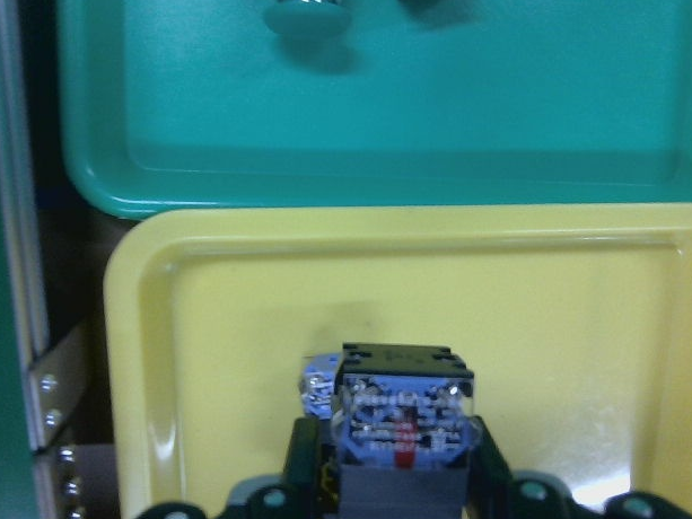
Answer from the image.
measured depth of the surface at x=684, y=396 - 31.2 centimeters
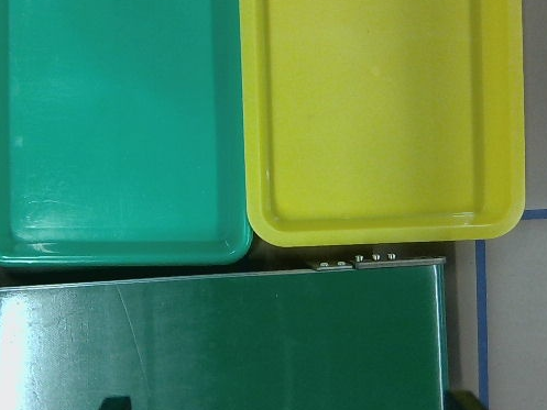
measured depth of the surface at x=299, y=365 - 43.6 centimeters
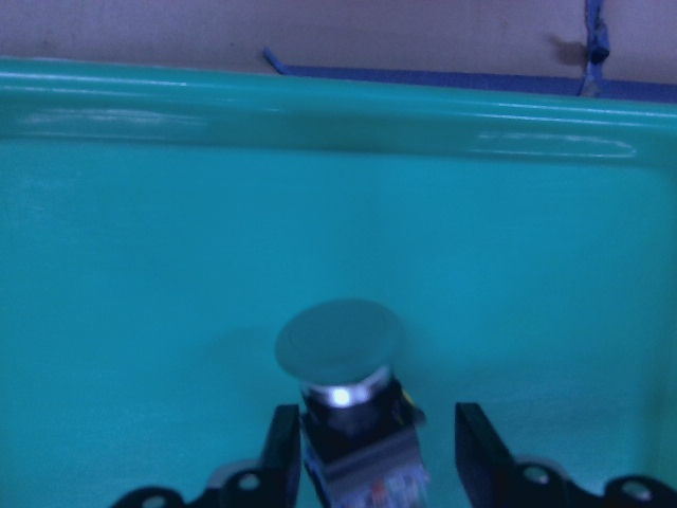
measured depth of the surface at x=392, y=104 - 17.2 centimeters
